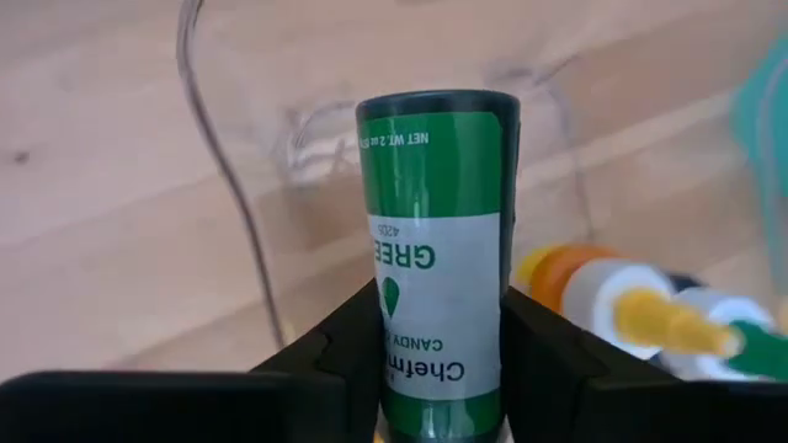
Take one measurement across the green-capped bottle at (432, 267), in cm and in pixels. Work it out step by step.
True size: about 2.7 cm
Endpoints: (376, 267), (509, 267)
Size in the image = 509 - 376 = 133 px
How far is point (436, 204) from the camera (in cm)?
7.3
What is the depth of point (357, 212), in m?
0.191
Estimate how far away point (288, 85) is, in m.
0.182
